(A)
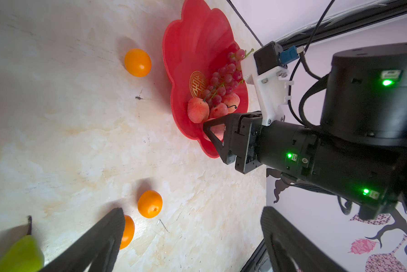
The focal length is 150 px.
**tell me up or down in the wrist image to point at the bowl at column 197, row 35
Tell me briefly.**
Up, in the image.

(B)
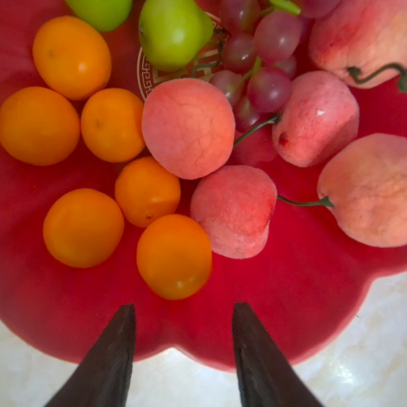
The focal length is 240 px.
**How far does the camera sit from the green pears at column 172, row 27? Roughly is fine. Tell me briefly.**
Maybe 0.10m.

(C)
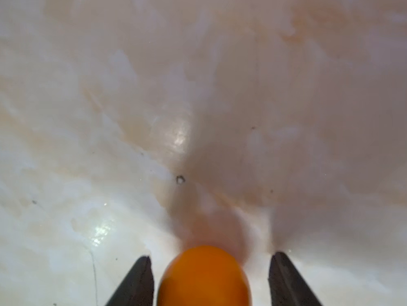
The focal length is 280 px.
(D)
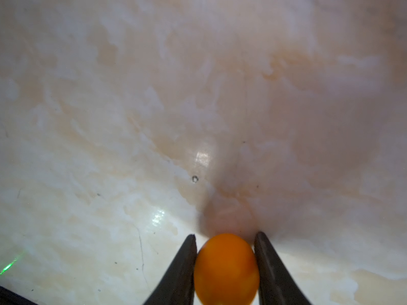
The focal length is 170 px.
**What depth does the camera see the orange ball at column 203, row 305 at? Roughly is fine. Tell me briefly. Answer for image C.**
0.08m from the camera.

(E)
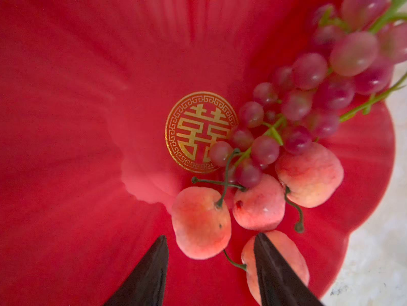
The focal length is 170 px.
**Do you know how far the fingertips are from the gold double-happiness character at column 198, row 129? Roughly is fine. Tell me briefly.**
roughly 0.07m

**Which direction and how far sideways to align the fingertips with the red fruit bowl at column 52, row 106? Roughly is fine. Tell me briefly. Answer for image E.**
My estimate is 0.09m to the left.

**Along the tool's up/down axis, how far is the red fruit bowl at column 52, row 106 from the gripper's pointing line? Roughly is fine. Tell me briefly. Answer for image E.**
Jog 0.06m up.

